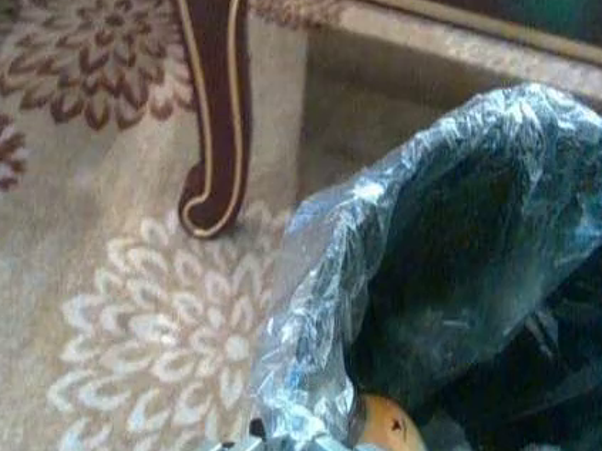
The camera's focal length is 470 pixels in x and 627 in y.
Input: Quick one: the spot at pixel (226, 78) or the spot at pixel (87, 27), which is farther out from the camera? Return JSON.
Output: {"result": "spot at pixel (87, 27)"}
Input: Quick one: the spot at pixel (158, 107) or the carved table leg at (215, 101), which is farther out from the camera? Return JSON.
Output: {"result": "spot at pixel (158, 107)"}
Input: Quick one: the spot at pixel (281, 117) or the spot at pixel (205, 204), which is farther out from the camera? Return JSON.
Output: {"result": "spot at pixel (281, 117)"}
